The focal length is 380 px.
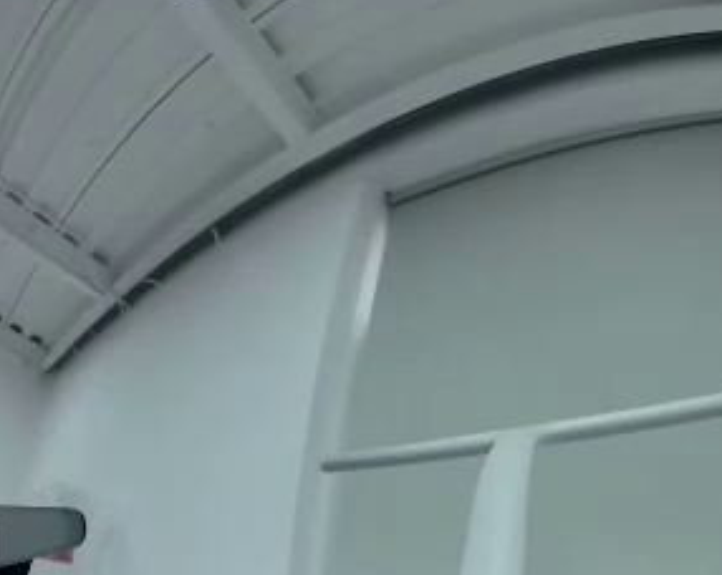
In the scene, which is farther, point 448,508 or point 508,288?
point 508,288

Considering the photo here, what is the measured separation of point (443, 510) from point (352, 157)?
4.938ft

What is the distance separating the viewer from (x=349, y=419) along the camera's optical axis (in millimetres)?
1014

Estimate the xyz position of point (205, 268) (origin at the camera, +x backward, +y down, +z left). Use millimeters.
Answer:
(-1985, -113, 763)

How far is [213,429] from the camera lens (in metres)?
1.111

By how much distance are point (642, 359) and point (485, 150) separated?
1036 millimetres

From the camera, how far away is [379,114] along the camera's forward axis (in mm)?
1543

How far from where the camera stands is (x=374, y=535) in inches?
30.13

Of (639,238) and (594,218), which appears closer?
(639,238)

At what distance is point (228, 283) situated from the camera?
167.6cm

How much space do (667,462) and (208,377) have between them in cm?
136.1

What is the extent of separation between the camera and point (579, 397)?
27.46 inches

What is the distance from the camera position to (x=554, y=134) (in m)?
1.327

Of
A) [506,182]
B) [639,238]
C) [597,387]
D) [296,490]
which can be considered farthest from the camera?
[506,182]

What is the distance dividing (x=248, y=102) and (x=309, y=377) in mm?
1354

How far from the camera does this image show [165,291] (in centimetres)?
221.9

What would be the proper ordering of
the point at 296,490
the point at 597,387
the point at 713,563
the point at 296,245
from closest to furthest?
the point at 713,563 → the point at 597,387 → the point at 296,490 → the point at 296,245

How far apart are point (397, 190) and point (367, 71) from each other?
0.511m

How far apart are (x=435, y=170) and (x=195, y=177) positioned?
1239 millimetres

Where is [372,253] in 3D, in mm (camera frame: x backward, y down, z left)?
(-1422, -121, -39)

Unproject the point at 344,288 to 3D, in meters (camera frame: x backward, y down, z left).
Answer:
(-1.220, 0.003, 0.050)

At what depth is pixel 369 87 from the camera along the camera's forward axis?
1.656 metres

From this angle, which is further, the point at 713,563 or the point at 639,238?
the point at 639,238
